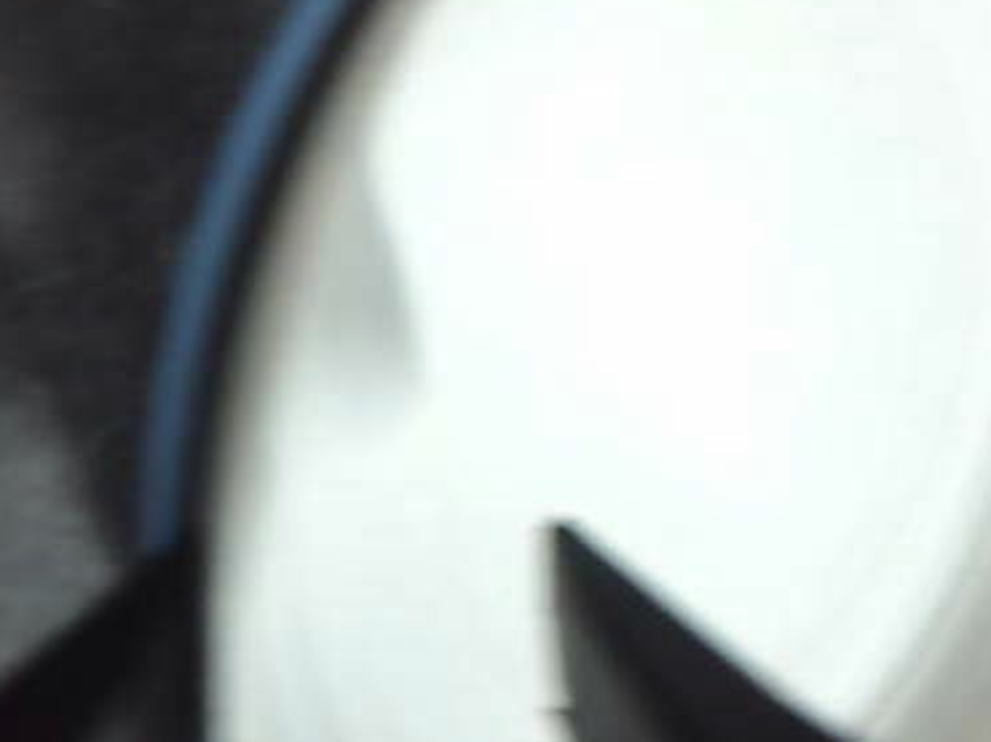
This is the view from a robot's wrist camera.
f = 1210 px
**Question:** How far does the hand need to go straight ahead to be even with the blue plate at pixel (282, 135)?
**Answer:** 2.9cm.

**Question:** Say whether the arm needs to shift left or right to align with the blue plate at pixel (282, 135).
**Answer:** Left.

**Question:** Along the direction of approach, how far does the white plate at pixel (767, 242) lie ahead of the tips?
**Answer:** 5.7cm.

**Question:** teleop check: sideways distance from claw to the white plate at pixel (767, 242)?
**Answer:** Right by 5.3cm.

